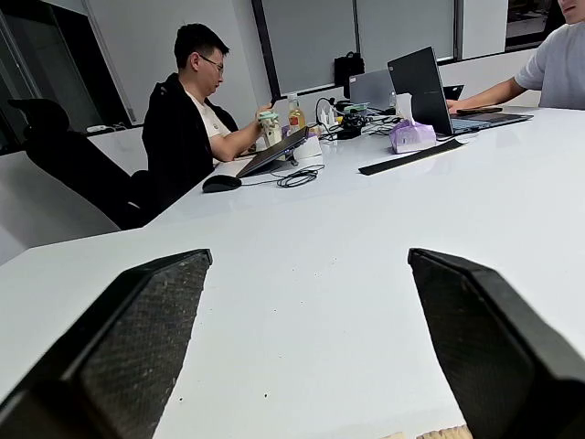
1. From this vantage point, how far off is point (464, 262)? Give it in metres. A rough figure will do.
It's roughly 0.08 m from the lens.
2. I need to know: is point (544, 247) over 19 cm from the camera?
Yes.
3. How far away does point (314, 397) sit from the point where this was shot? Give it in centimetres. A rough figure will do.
I'd estimate 19 cm.
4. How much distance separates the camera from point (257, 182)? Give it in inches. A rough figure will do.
Estimated at 29 in.
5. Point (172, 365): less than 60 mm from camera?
No.
